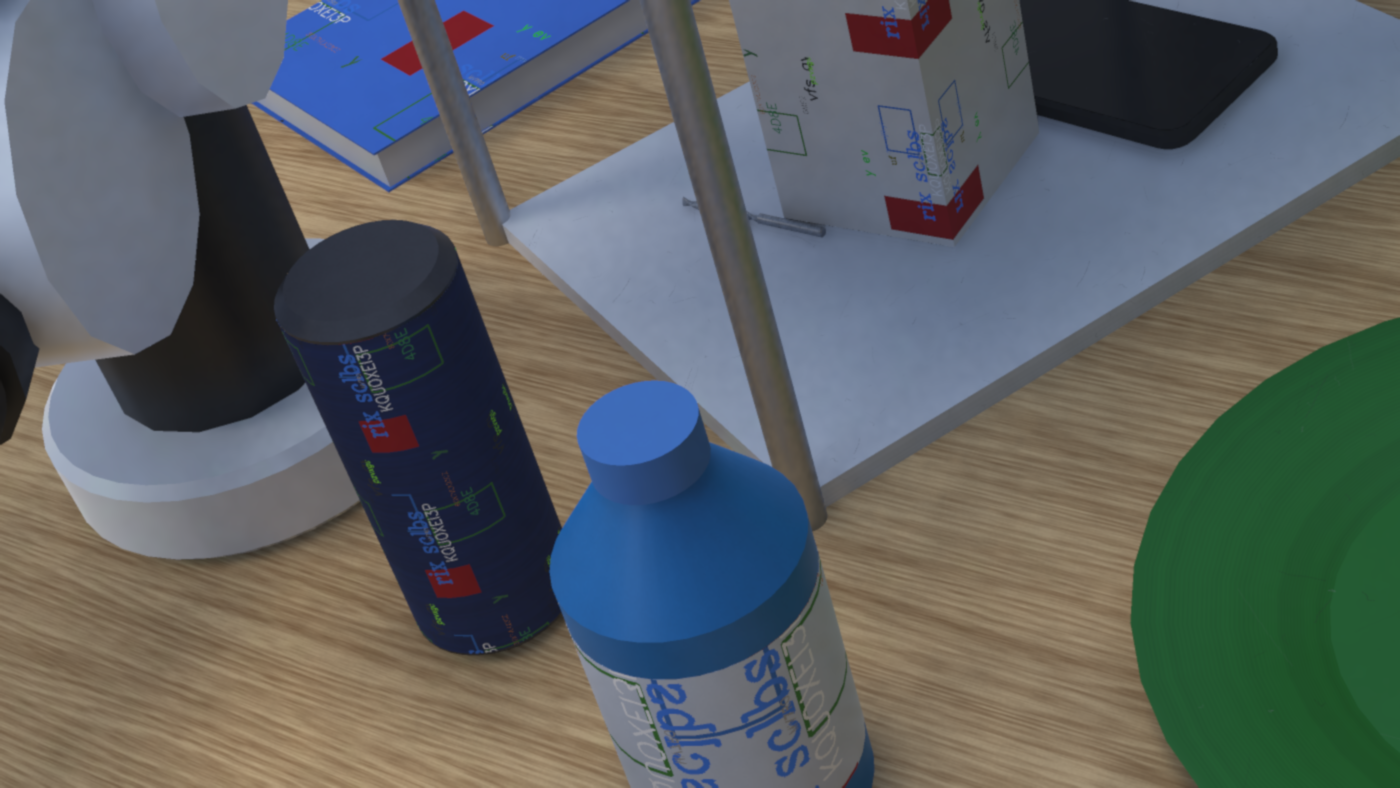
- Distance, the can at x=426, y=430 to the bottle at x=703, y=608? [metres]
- 0.12 metres
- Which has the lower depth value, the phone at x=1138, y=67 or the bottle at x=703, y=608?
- The bottle
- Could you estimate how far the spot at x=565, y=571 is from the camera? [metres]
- 0.52 metres
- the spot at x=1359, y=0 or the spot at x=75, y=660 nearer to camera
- The spot at x=75, y=660
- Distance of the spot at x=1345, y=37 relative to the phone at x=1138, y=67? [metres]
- 0.08 metres
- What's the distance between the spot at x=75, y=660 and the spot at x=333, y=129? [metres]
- 0.28 metres
